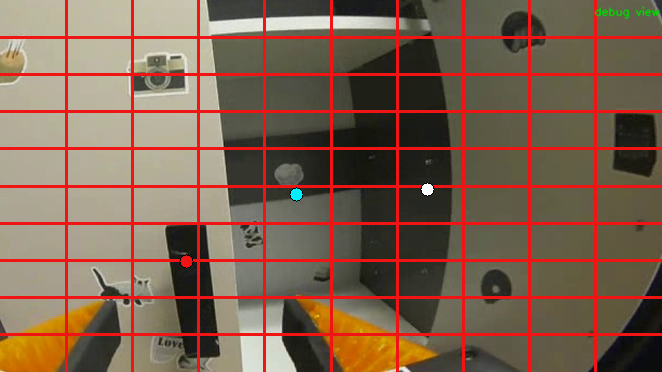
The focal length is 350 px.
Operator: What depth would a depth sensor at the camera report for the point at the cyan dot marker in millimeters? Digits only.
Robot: 588
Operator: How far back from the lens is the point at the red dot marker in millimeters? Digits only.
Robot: 233
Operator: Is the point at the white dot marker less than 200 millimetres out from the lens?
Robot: no
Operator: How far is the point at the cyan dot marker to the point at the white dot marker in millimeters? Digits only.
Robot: 244
